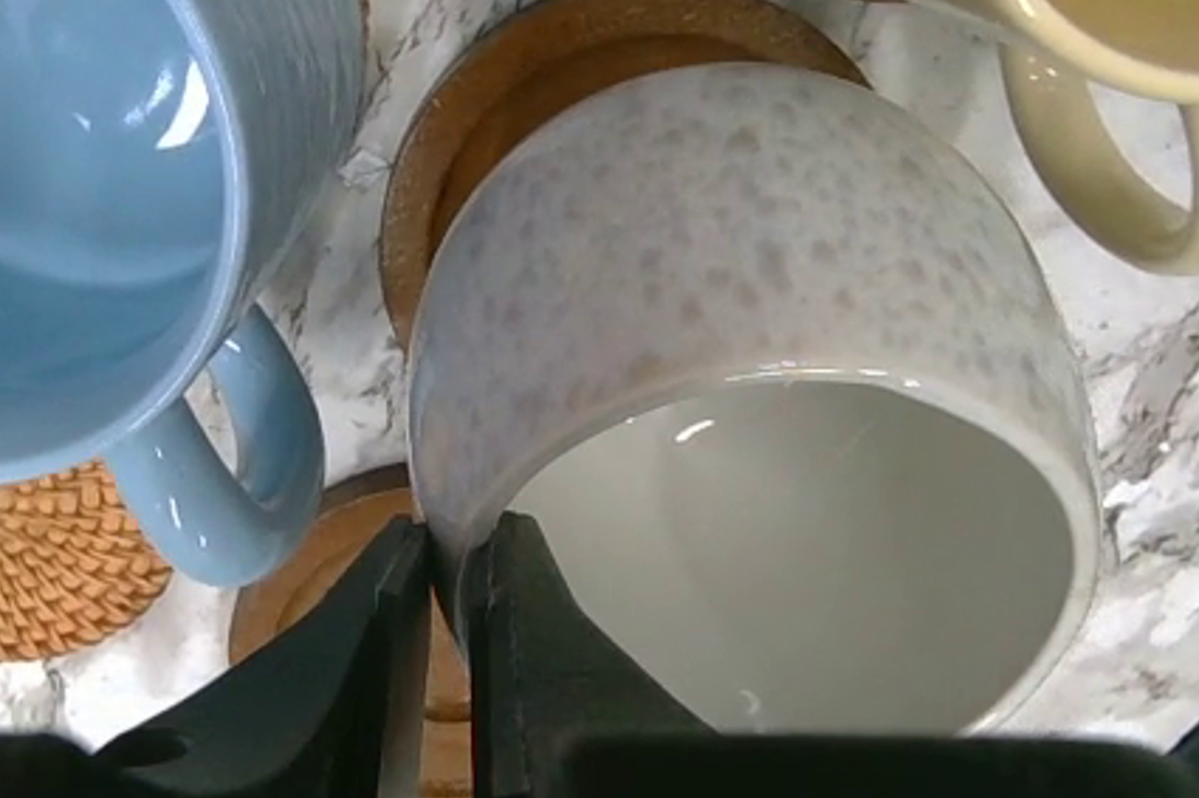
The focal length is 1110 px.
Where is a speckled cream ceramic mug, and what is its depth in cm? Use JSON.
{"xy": [740, 339], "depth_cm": 11.5}
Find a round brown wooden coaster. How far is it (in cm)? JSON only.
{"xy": [591, 38], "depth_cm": 20.7}
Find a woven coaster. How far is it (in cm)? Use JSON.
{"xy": [32, 568], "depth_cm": 26.4}
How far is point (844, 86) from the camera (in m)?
0.15
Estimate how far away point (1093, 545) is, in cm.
12.8
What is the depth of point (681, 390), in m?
0.11
